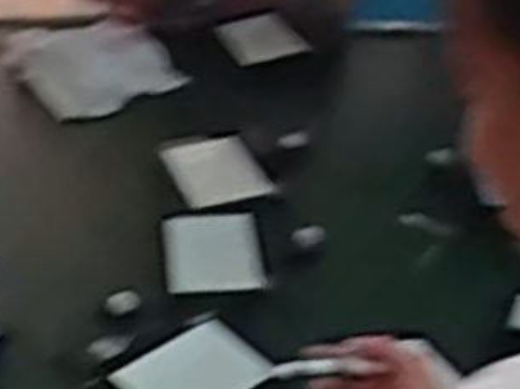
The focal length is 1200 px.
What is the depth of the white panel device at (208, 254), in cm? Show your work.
Endpoints: (163, 254), (262, 254)
Real size ≈ 11.5 cm
Apparent size = 262 - 163 = 99 px
Depth = focal length · real size / apparent size = 1200 · 11.5 / 99 = 139.4 cm
